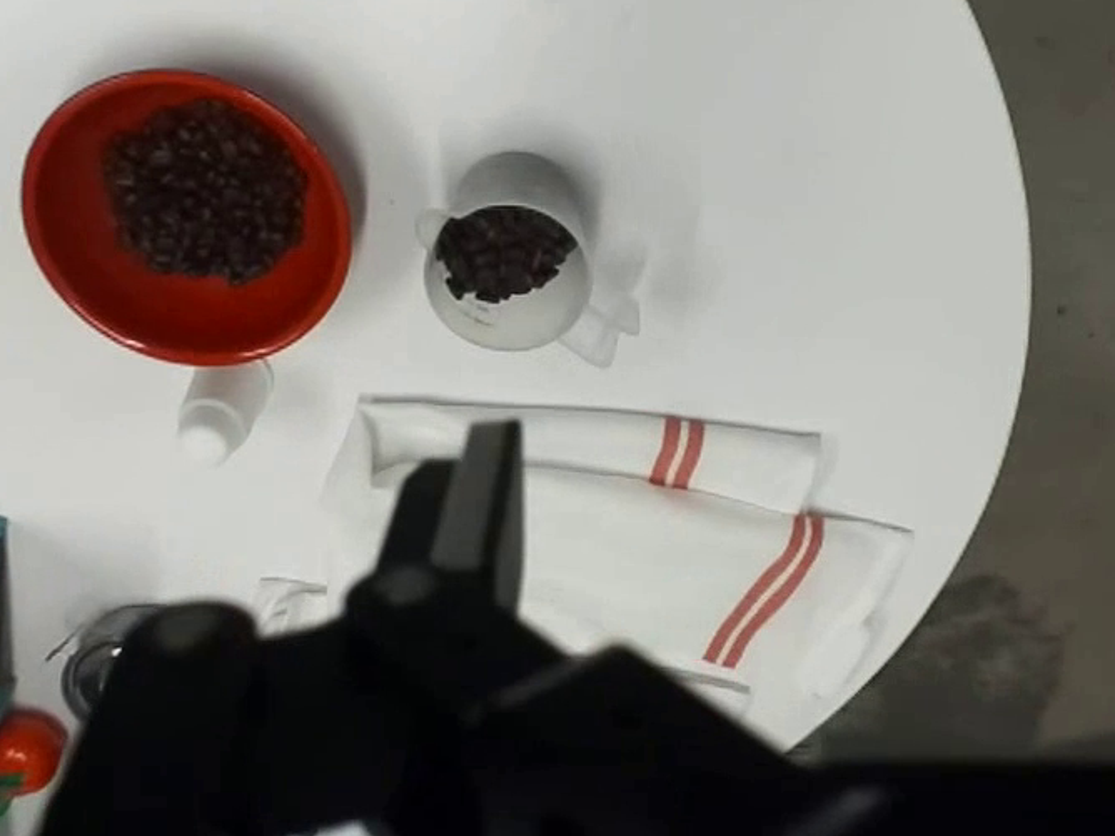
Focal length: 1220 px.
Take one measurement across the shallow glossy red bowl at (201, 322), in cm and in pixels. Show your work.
True size ≈ 16.1 cm
Opposite edges: (68, 100), (303, 335)
Apparent size = sqrt((303 - 68)^2 + (335 - 100)^2) = 332 px
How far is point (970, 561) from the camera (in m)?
1.834
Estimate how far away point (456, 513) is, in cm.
13.1
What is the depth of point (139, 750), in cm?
9.3
